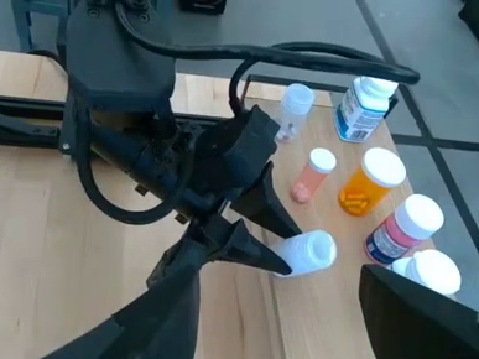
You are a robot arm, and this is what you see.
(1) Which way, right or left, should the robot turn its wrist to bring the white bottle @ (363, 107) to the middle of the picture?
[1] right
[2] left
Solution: 1
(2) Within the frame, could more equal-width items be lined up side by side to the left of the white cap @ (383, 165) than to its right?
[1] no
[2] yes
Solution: 2
